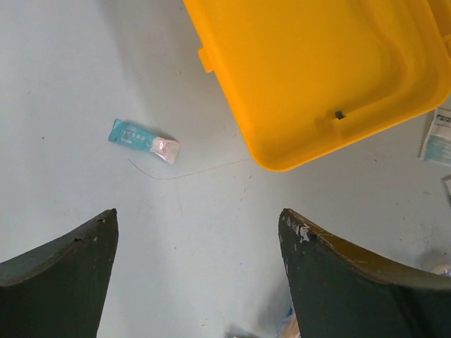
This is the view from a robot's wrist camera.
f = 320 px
The lateral offset of the lid from the gripper fingertips is 11 cm right.
The forward distance from the fingertips along the approach axis to the lid is 15 cm.
